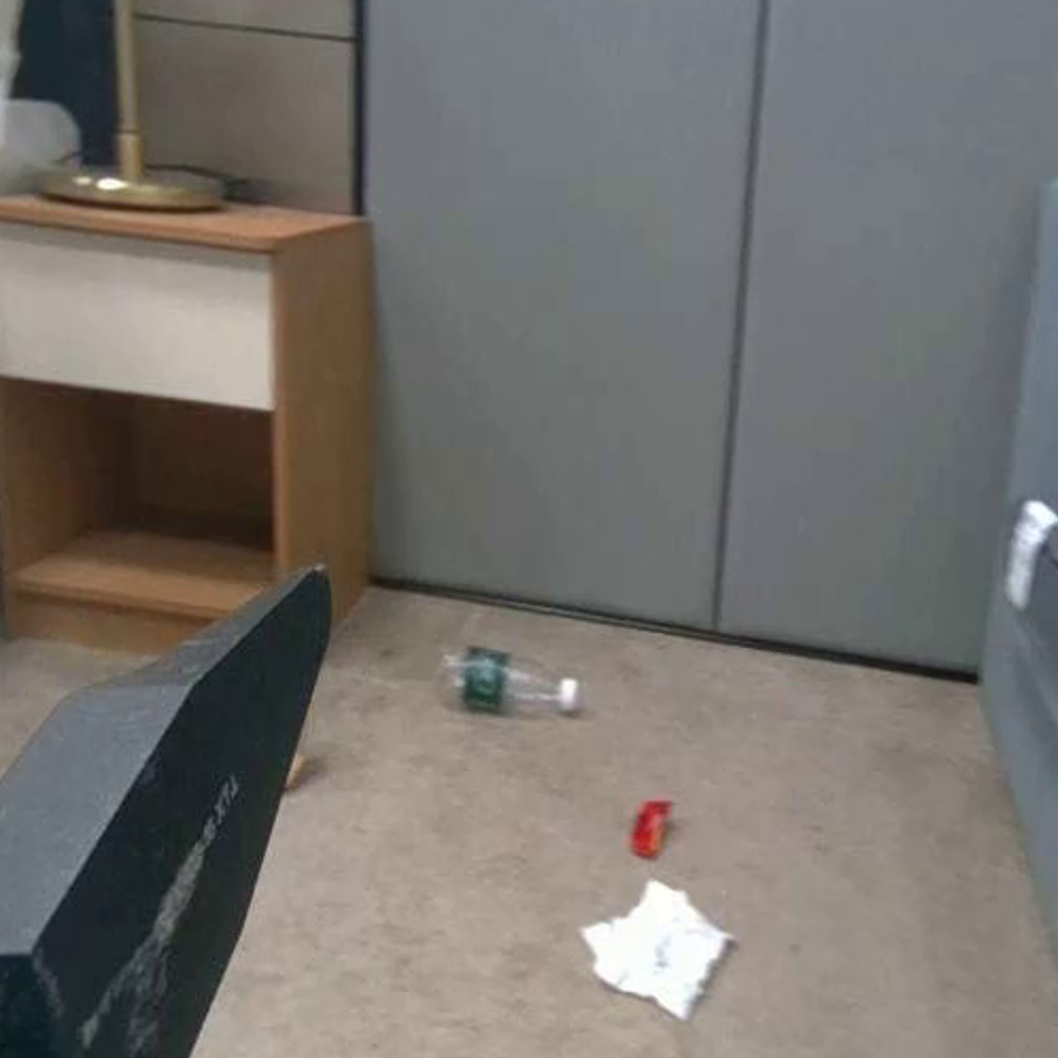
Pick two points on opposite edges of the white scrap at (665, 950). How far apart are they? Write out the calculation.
Physical size ~ 10.2 cm
Endpoints: (613, 920), (707, 974)
Size in pixels = sqrt((707 - 613)**2 + (974 - 920)**2) = 108 px
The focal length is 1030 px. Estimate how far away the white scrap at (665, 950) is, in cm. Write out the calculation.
Depth = focal length * physical size / size in pixels = 1030 * 10.2 / 108 = 97.3 cm
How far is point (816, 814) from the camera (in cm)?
123.6
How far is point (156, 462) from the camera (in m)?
1.637
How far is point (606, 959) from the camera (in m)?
0.981
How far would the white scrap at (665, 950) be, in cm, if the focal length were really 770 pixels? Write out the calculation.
Depth = focal length * physical size / size in pixels = 770 * 10.2 / 108 = 72.7 cm
